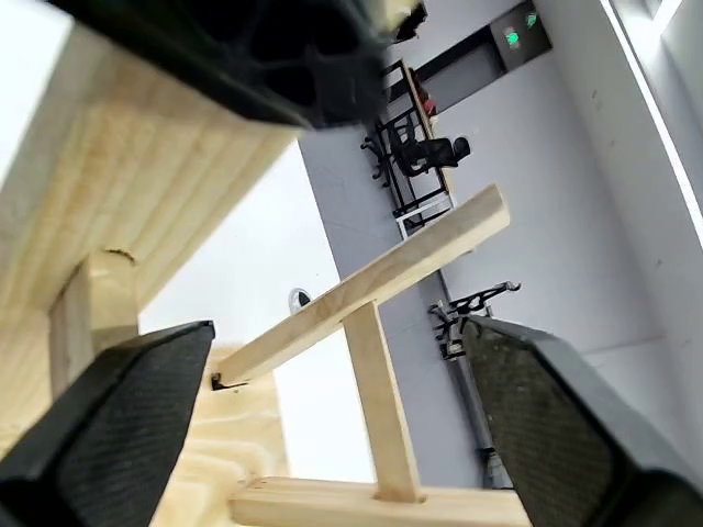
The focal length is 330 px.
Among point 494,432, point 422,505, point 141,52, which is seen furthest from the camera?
point 422,505

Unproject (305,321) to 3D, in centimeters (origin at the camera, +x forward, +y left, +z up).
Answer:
(19.9, 2.5, -1.8)

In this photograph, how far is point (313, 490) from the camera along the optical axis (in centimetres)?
21.1

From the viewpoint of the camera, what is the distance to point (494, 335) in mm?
80

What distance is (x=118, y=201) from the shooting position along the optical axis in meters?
0.08

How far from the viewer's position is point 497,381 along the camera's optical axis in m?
0.08

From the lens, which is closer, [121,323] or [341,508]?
[121,323]

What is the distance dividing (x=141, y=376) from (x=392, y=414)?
0.463 feet

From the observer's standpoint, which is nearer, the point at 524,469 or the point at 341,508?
the point at 524,469

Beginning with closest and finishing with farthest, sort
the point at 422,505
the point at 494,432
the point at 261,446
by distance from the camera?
1. the point at 494,432
2. the point at 422,505
3. the point at 261,446

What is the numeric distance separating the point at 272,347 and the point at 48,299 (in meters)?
0.12

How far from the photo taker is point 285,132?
0.244 ft

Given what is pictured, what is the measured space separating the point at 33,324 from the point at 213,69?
10.7cm

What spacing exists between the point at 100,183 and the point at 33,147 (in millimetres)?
15

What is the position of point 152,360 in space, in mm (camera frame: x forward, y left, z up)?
(69, 40, -14)

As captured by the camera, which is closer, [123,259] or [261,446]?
[123,259]

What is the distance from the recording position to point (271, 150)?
7.8 cm

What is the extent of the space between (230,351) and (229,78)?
237 millimetres

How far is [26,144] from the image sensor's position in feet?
0.24

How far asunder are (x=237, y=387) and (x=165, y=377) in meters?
0.20

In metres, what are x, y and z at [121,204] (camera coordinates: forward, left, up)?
(0.082, 0.056, 0.021)

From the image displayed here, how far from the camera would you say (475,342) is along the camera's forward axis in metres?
0.09

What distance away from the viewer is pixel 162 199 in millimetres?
84
